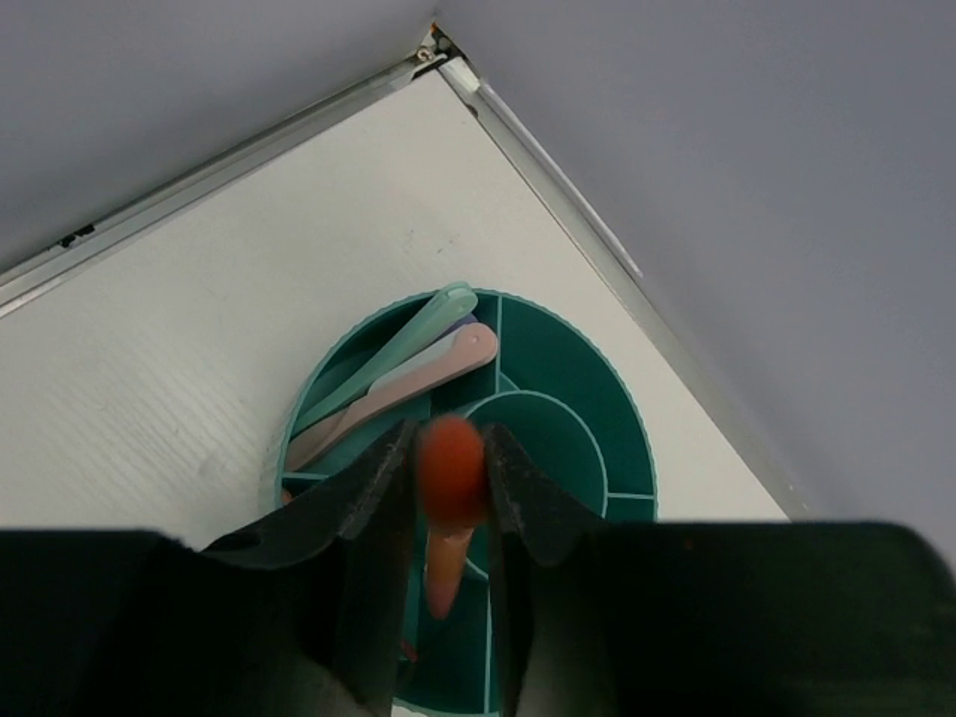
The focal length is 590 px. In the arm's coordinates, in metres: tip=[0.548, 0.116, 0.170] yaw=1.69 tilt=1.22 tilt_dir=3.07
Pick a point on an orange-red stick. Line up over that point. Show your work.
Orange-red stick: pixel (445, 516)
Going straight down, the gripper lands at: (451, 433)
Offset right in the image ≈ -0.009 m
Offset up in the image ≈ -0.021 m
Image right, in the arm's axes = (cos(yaw), sin(yaw)) = (cos(1.69), sin(1.69)) = (-0.119, 0.993)
Image up, in the arm's axes = (-sin(yaw), cos(yaw)) = (-0.993, -0.119)
Move = offset right · image right + offset up · image up = -0.009 · (-0.119, 0.993) + (-0.021) · (-0.993, -0.119) = (0.022, -0.006) m
Goal = tip + move = (0.548, 0.116) + (0.022, -0.006) = (0.570, 0.110) m
Distance to move = √(0.022² + (-0.006)²) = 0.023 m
Lined up before moving (within 0.02 m)? 0.023 ≥ 0.02, so no
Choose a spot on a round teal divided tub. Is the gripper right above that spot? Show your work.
Round teal divided tub: pixel (598, 389)
Going straight down, the gripper lands at: (451, 433)
Offset right in the image ≈ 0.094 m
Offset up in the image ≈ 0.036 m
Image right, in the arm's axes = (cos(yaw), sin(yaw)) = (cos(1.69), sin(1.69)) = (-0.119, 0.993)
Image up, in the arm's axes = (-sin(yaw), cos(yaw)) = (-0.993, -0.119)
Move = offset right · image right + offset up · image up = 0.094 · (-0.119, 0.993) + 0.036 · (-0.993, -0.119) = (-0.047, 0.089) m
Goal = tip + move = (0.548, 0.116) + (-0.047, 0.089) = (0.501, 0.205) m
Distance to move = √((-0.047)² + 0.089²) = 0.101 m
Lined up (within 0.02 m)? 0.101 ≥ 0.02, so no
